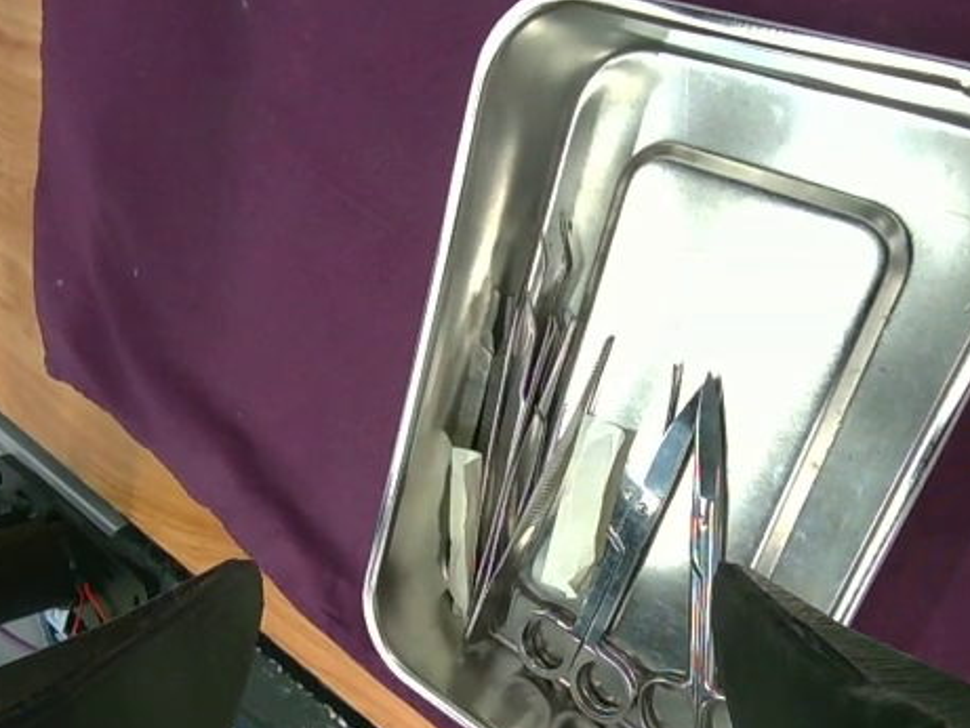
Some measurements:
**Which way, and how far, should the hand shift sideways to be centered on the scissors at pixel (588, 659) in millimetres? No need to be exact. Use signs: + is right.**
+33

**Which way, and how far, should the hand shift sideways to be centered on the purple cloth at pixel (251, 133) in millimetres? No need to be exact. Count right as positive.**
-113

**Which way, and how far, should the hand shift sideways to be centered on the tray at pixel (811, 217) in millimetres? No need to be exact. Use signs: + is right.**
+91

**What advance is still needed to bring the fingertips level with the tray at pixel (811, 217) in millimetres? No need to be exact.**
127

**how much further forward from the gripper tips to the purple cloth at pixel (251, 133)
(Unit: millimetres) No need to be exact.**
271

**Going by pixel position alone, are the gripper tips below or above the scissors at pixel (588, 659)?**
above

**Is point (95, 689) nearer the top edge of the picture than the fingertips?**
no

